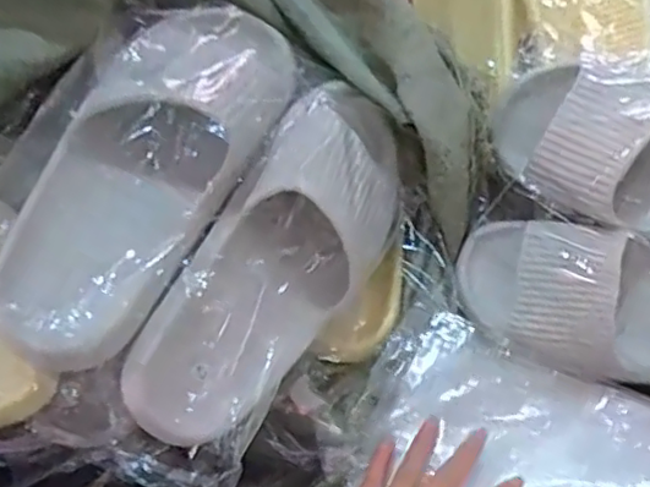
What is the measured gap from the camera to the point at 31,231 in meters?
0.459

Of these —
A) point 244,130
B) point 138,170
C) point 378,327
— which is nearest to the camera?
point 138,170

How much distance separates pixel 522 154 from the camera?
0.568 m

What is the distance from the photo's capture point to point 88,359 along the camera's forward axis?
45.3cm

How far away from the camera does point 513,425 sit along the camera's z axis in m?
0.507

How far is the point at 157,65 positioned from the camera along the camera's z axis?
0.498m

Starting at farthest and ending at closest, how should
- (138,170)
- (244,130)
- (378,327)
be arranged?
(378,327) → (244,130) → (138,170)

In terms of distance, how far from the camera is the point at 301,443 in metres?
0.526

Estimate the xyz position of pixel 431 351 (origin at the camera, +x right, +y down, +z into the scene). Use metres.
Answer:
(0.082, 0.084, 0.539)

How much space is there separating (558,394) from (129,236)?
0.319 meters

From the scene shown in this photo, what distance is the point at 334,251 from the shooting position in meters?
0.480

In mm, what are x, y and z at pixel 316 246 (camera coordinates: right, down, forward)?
(-4, 5, 467)

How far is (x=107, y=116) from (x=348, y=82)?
185 millimetres

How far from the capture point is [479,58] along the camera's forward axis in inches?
27.45

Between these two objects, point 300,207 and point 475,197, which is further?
point 475,197

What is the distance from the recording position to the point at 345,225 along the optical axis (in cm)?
48.7

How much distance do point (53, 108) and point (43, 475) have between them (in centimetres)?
24.0

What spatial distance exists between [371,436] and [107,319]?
0.204m

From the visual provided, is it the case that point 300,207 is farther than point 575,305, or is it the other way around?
point 575,305

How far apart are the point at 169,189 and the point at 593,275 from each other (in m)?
0.303

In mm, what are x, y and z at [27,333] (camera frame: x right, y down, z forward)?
(-172, 55, 433)

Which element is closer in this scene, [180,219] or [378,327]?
[180,219]

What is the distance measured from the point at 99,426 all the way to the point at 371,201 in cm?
24.1
